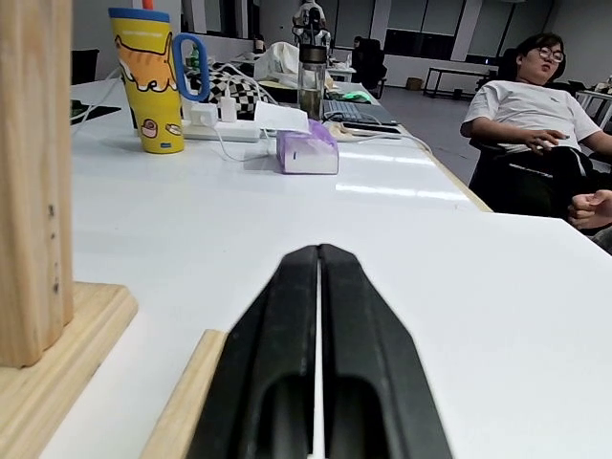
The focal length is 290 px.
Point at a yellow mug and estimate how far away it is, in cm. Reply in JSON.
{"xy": [147, 50], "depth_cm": 42.7}
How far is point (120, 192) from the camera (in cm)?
36.6
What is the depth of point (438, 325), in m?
0.22
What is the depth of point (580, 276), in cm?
29.3
